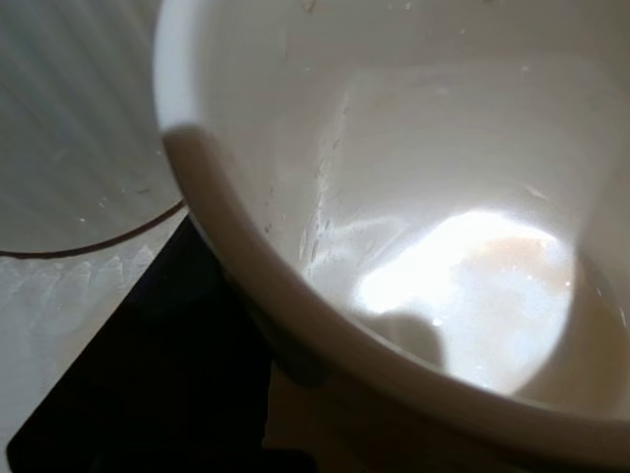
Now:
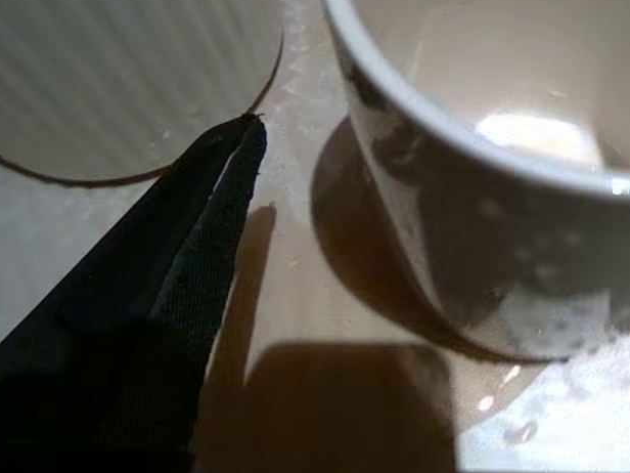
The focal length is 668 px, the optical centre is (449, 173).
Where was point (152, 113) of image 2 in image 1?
[89, 194]
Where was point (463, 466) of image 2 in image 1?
out of view
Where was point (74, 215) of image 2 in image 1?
[0, 288]
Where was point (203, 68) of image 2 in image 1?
[149, 147]
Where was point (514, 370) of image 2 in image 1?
out of view
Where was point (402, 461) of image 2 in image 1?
out of view
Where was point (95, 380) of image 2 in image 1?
on the gripper
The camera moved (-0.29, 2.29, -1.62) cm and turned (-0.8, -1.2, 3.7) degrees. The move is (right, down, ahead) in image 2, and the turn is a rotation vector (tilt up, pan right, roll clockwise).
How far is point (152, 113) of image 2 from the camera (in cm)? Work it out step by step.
In image 1: (89, 194)
Lens distortion: small
Corrected for the turn = (89, 194) rotated by (0.8, 1.2, -3.7) degrees = (109, 207)
Shift in y = 207 - 113 = 94 px
Pixels from centre = 207 - 173 = 34 px
Depth = (focal length * move down - pixels from centre * move ahead) / shift = (668 * 2.29 - 34 * (-1.62)) / 94 = (1529.72 - (-55.08)) / 94 = 1584.8 / 94 = 16.9 cm
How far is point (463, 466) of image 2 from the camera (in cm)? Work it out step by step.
In image 1: out of view, so can't triangulate
Depth: about 16.1 cm
